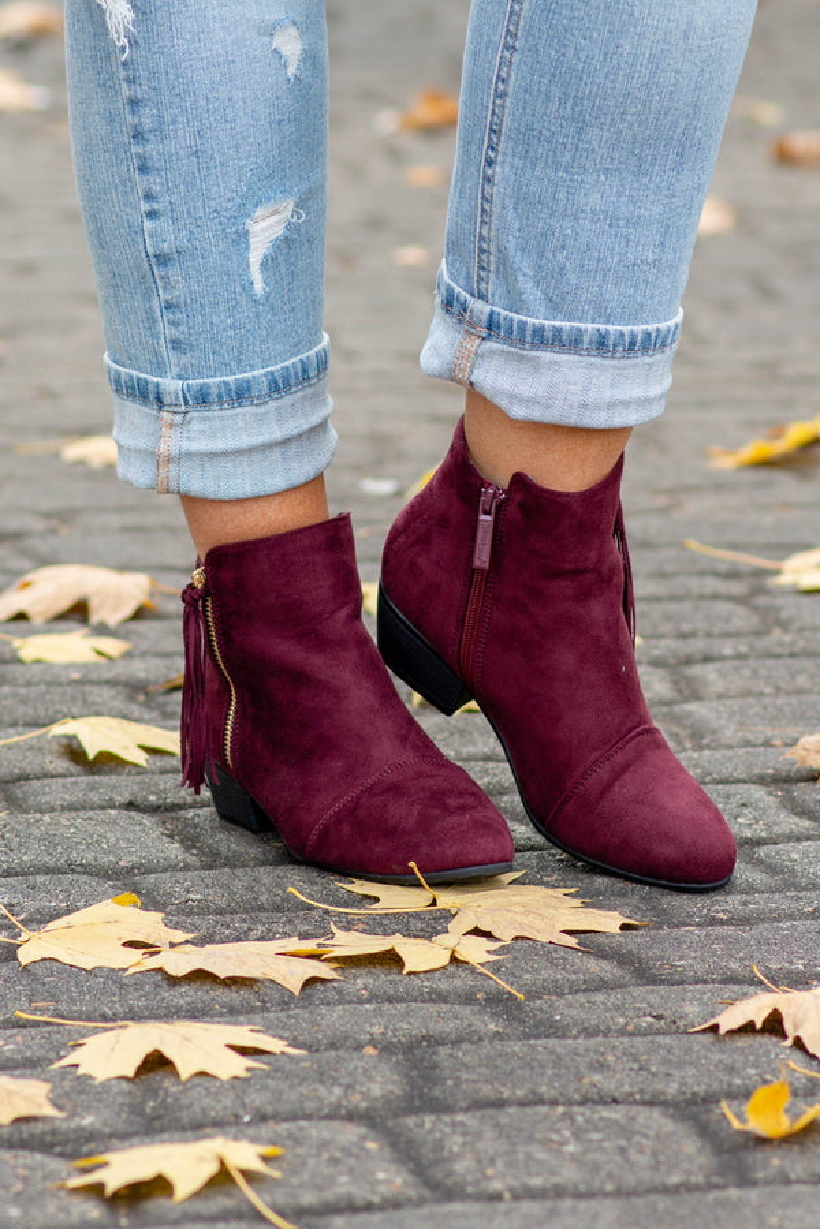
the black sole @ column 454, row 697 range from camera: 39.8 inches.
point column 526, row 669 camera depth: 38.0 inches.
depth to point column 530, row 915: 36.2 inches.
